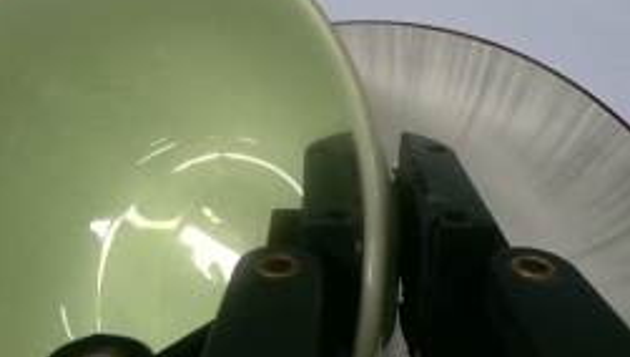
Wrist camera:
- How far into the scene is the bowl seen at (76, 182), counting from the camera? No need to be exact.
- 18 centimetres
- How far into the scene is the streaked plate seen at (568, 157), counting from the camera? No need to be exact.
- 15 centimetres
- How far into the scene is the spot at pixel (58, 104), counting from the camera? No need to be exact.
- 17 centimetres
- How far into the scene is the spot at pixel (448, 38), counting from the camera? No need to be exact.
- 16 centimetres
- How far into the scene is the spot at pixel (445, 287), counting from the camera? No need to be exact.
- 8 centimetres
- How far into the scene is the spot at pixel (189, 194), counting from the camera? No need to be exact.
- 18 centimetres
